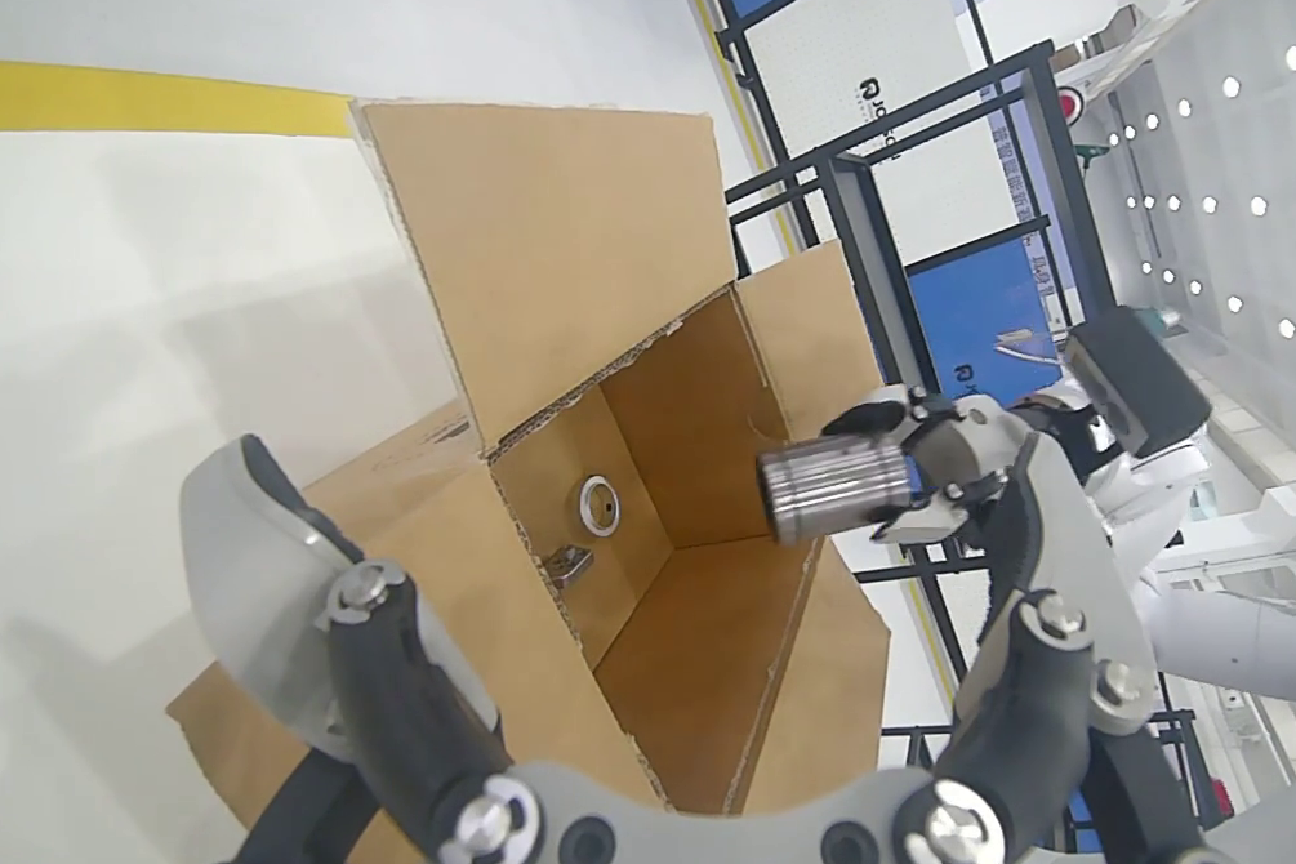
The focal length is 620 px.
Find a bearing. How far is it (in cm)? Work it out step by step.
Pixel: (825, 493)
Edges: (763, 501), (914, 466)
Apparent size = sqrt((914 - 763)^2 + (501 - 466)^2) = 155 px
True size ≈ 8.2 cm
Depth = focal length * true size / apparent size = 620 * 8.2 / 155 = 32.8 cm
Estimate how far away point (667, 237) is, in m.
0.356
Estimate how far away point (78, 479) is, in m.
0.239
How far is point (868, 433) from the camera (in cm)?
33.9
